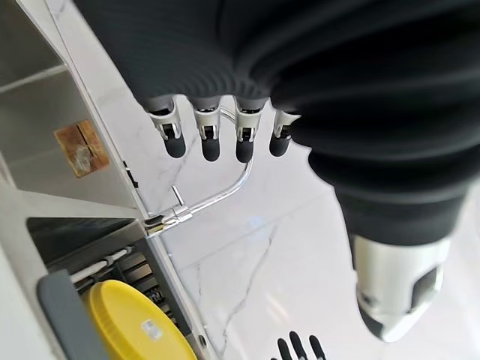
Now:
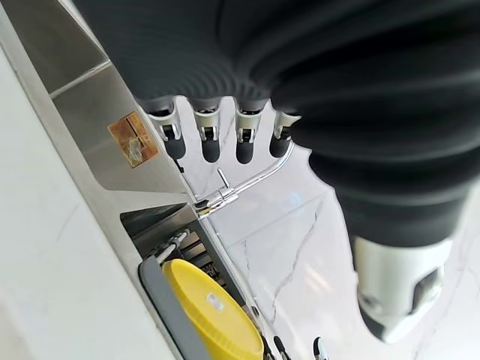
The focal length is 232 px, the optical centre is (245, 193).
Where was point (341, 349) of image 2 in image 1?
out of view
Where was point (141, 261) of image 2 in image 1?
[45, 274]
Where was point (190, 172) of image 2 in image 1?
[145, 188]
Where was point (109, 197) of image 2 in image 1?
[17, 198]
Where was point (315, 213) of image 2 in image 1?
[269, 237]
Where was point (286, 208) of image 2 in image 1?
[243, 230]
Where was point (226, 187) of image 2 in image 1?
[180, 205]
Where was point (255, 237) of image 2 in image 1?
[209, 260]
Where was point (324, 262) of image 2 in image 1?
[278, 287]
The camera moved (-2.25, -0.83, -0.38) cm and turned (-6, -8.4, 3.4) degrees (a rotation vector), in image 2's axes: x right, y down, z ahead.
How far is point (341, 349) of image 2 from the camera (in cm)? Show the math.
In image 1: out of view, so can't triangulate
Depth by eye ~ 70.9 cm
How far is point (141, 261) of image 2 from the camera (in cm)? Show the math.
In image 1: (45, 274)
Lens distortion: small
Without the rotation = (45, 274) rotated by (6, 8.4, -3.4) degrees = (106, 250)
Disparity in x = 106 - 141 = -35 px
Pixels from centre = 106 - 245 = -139 px
Depth = (focal length * move right - pixels from centre * move ahead) / disparity = (232 * (-2.25) - (-139) * (-0.38)) / (-35) = (-522 - 52.82) / (-35) = -574.82 / (-35) = 16.4 cm
